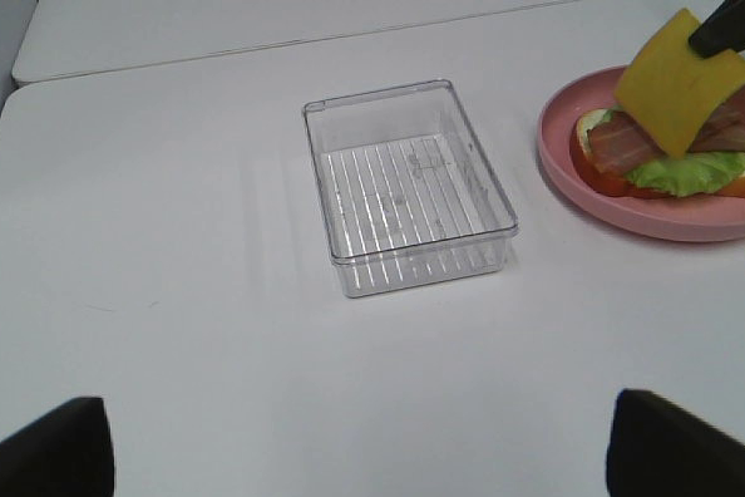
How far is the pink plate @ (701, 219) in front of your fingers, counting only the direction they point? Approx. 353 mm.
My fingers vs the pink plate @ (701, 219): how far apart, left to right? 265 mm right.
